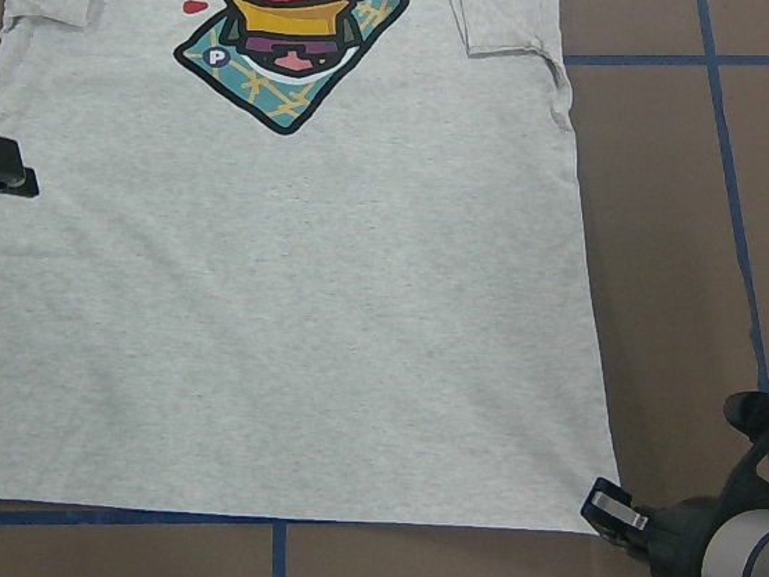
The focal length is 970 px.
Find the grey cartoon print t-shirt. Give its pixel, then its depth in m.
(281, 76), 0.885 m
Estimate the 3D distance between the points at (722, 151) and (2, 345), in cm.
64.9
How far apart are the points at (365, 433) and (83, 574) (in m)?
0.242
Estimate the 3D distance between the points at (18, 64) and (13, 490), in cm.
37.4
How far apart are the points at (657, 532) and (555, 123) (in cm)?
39.6
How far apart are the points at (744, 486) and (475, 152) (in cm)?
38.7
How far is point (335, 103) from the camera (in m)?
0.878
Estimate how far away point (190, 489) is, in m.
0.760
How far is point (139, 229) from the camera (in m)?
0.836
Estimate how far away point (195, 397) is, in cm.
78.5
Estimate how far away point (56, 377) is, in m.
0.791
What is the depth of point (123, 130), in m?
0.867
